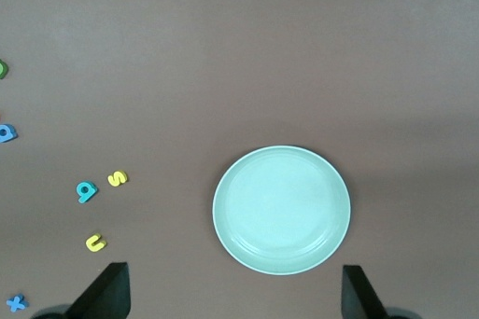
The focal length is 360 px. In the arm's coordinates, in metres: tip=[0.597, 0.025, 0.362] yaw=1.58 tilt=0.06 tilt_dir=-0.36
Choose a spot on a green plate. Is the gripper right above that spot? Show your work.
Green plate: pixel (282, 209)
Going straight down, the gripper lands at: (258, 139)
Offset right in the picture ~ 0.034 m
Offset up in the picture ~ -0.107 m
Picture right, in the arm's axes = (cos(yaw), sin(yaw)) = (cos(1.58), sin(1.58)) = (-0.009, 1.000)
Picture up, in the arm's axes = (-sin(yaw), cos(yaw)) = (-1.000, -0.009)
Move = offset right * picture right + offset up * picture up = 0.034 * (-0.009, 1.000) + (-0.107) * (-1.000, -0.009) = (0.107, 0.035) m
Goal = tip + move = (0.597, 0.025) + (0.107, 0.035) = (0.704, 0.060) m
Distance to move = sqrt(0.107**2 + 0.035**2) = 0.113 m
Lined up (within 0.02 m)? 0.113 >= 0.02, so no
